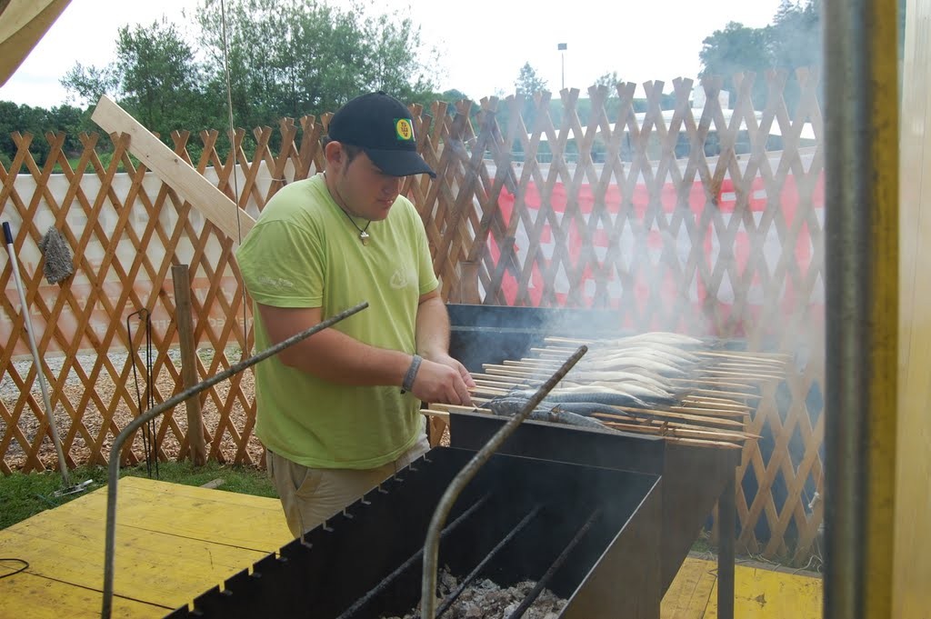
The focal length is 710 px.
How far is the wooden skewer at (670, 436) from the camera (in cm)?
169.3
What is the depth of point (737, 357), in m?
2.457
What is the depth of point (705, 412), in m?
1.920
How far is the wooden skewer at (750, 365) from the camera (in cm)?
238.9
